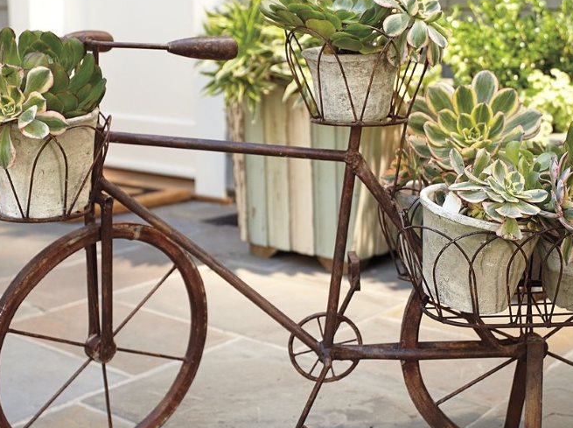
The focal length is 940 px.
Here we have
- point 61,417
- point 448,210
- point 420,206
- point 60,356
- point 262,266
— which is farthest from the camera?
point 262,266

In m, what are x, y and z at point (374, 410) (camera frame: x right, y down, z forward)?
(0.24, 0.54, 2.61)

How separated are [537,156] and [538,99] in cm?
156

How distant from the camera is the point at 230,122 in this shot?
4.05 meters

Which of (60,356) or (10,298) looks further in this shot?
(60,356)

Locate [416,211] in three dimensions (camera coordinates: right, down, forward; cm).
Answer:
(29, -1, 211)

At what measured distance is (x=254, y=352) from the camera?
3.06 metres

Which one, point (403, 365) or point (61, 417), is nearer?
point (403, 365)

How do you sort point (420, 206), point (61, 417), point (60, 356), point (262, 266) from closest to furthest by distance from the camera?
point (420, 206) → point (61, 417) → point (60, 356) → point (262, 266)

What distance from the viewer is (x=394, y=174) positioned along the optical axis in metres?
2.13

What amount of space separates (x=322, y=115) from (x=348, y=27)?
0.21m

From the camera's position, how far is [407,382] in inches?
81.8

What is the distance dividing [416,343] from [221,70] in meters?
1.97

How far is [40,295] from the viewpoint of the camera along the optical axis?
3593 mm

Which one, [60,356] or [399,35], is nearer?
[399,35]

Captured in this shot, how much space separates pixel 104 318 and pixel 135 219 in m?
2.63

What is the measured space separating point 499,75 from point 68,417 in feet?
6.69

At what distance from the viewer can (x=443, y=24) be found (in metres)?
3.62

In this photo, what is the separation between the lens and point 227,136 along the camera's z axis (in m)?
4.80

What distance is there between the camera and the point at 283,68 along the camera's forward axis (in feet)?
12.1

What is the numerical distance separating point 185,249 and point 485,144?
746mm

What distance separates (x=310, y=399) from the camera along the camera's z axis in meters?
2.11

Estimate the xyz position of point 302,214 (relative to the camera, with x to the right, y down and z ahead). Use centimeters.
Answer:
(7, 0, 398)
